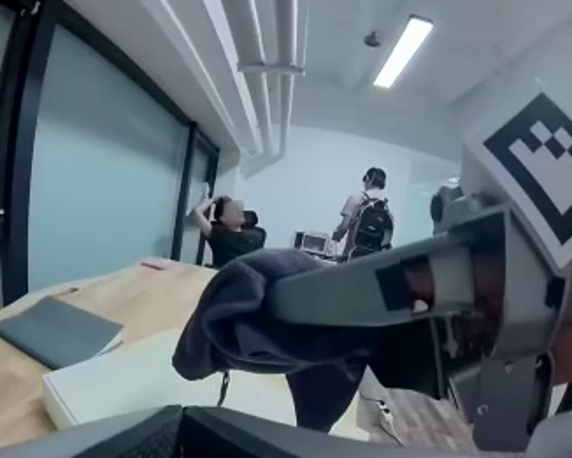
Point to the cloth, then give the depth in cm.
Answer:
(262, 325), 14.5 cm

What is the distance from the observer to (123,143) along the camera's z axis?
1334 millimetres

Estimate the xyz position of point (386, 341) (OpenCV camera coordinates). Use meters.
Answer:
(0.062, 0.062, 0.154)

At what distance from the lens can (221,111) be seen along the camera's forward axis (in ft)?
7.229

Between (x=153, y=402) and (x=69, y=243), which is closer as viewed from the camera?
(x=153, y=402)

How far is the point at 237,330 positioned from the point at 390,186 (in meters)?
4.485

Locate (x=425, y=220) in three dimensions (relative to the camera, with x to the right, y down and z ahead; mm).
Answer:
(2191, -180, 4343)

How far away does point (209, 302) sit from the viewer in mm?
148

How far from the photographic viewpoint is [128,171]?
1.433 metres

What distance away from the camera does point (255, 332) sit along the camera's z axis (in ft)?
0.468

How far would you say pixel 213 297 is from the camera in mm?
149

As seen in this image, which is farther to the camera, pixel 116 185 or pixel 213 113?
pixel 213 113

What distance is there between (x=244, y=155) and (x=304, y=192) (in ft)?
3.337

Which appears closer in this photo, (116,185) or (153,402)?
(153,402)

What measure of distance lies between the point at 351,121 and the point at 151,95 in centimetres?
331.4

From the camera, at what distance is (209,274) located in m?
1.092

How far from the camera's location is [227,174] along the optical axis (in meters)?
3.359

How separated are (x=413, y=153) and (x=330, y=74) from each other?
169.7cm
